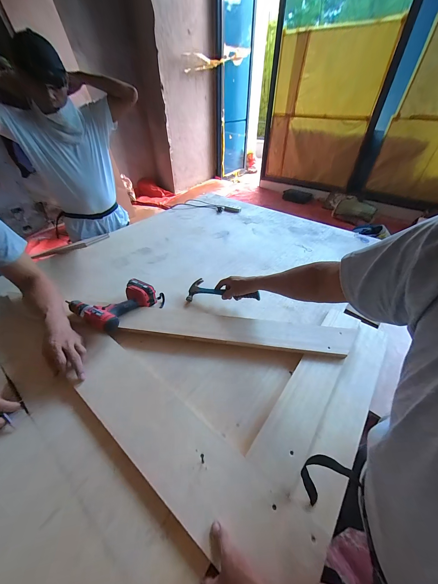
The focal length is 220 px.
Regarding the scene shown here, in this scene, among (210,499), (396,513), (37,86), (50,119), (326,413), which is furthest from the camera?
(50,119)

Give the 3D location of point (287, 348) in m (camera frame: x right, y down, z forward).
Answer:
(0.203, 0.166, 0.652)

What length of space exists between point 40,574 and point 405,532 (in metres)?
0.55

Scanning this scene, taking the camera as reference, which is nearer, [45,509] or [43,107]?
[45,509]

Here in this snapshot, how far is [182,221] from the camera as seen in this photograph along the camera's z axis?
1336 millimetres

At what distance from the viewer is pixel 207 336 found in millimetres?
677

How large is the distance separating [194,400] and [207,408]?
0.127 feet

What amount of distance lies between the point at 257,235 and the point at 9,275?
3.505 feet

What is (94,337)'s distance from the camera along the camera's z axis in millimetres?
702

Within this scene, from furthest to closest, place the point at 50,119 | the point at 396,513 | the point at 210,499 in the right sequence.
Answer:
the point at 50,119 > the point at 210,499 > the point at 396,513

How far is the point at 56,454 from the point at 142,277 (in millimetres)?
608

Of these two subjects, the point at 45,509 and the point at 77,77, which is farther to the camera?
the point at 77,77

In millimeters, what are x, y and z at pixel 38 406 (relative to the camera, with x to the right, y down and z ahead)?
(-460, 291, 562)

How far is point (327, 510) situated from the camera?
0.41 meters

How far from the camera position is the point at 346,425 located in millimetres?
521

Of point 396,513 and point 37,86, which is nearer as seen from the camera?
point 396,513

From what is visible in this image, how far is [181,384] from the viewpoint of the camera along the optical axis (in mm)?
604

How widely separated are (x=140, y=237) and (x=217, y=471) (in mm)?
1035

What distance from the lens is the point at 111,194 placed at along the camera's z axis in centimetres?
123.1

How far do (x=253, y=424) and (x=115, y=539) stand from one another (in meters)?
0.33

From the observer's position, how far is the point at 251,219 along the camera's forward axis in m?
1.36

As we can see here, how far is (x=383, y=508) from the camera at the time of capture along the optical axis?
26.2cm

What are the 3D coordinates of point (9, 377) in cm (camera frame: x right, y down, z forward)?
(-59.0, 24.1, 62.3)
